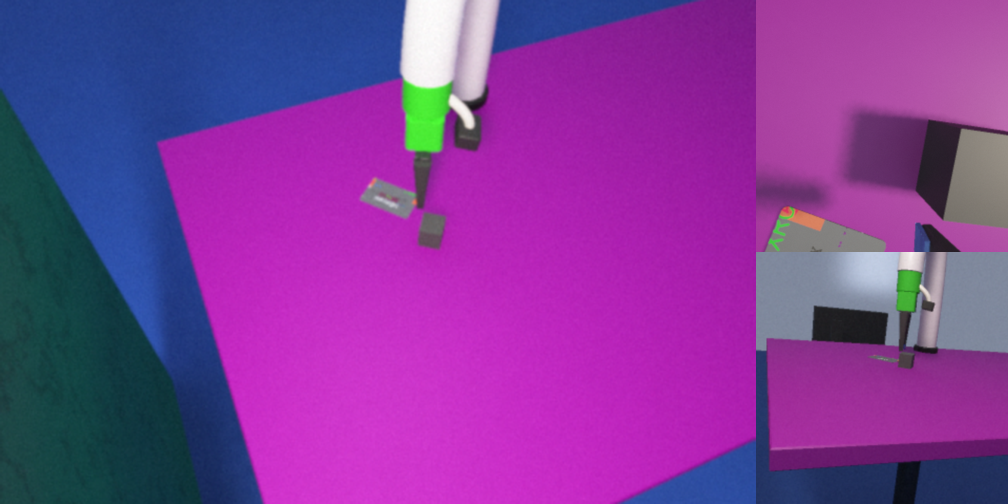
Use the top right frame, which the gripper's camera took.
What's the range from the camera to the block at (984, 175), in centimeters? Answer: It's about 12.6 cm away.
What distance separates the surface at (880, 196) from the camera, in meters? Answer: Its depth is about 0.159 m.
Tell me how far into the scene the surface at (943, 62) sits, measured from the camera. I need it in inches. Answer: I'd estimate 6.2 in.
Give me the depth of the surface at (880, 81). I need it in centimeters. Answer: The depth is 15.3 cm.
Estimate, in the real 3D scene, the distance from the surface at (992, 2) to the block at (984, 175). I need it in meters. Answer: Just about 0.081 m.
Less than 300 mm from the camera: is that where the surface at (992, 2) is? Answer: Yep.
